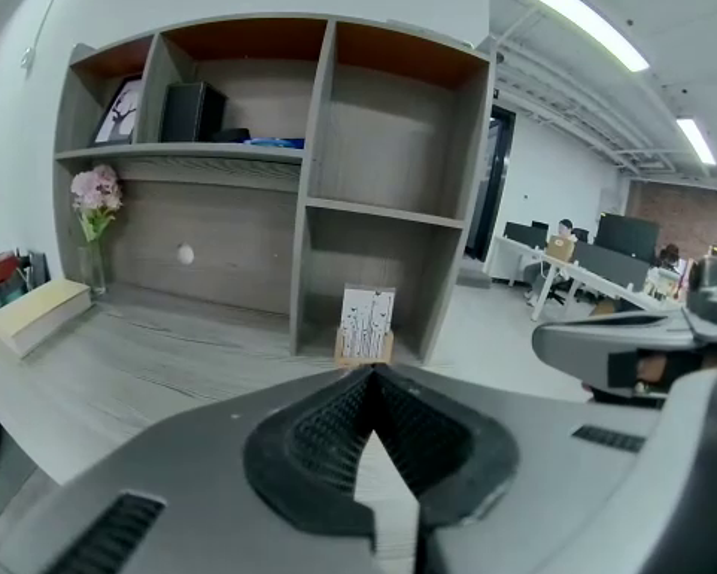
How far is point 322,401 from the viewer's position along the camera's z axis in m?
0.08

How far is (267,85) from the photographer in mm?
317

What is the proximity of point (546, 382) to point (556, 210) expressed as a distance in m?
2.80

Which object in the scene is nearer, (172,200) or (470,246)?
(172,200)

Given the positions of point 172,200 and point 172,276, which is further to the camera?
point 172,276

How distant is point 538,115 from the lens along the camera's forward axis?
1.97m

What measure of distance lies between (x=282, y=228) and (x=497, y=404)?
1.484 ft

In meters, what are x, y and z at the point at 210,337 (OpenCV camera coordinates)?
(-0.282, 0.103, 0.393)

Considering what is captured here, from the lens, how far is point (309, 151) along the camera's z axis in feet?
0.87

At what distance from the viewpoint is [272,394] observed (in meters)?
0.08

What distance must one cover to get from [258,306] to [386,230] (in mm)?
338

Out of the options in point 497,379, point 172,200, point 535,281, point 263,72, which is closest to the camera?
point 263,72

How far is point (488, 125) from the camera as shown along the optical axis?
0.866 ft

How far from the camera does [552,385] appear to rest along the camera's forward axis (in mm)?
1307

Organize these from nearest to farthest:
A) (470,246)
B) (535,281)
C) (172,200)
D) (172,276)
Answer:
(172,200) < (172,276) < (535,281) < (470,246)

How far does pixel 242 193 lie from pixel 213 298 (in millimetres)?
264

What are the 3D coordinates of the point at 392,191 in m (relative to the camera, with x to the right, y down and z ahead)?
(0.068, -0.188, 0.416)

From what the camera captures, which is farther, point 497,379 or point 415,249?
point 497,379

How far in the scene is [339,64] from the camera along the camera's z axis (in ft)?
0.99

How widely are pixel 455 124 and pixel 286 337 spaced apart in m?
0.54

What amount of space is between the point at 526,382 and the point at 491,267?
6.756ft

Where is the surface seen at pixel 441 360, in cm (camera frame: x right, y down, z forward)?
(17.0, 15.4, 44.7)

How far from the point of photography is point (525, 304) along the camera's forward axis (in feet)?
8.47
